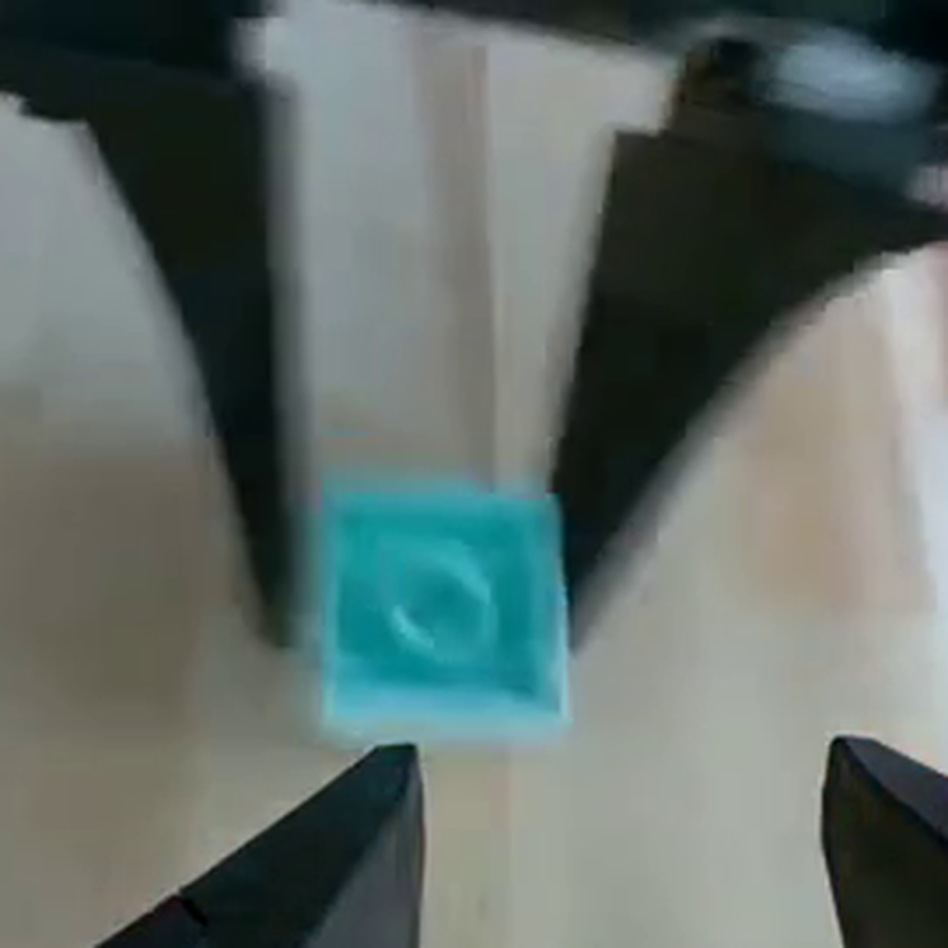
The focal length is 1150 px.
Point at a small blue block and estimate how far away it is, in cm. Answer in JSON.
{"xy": [442, 554], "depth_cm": 14.3}
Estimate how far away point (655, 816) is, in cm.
18.1
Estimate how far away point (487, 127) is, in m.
0.225
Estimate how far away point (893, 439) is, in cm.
23.1
